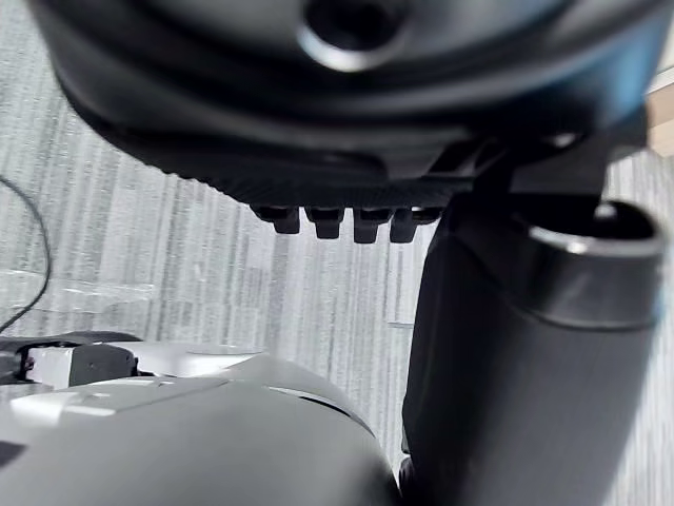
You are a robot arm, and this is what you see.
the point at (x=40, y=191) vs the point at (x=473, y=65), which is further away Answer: point at (x=40, y=191)
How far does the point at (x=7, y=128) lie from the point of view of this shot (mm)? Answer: 501
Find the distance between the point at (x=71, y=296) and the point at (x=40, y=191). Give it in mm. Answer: 184
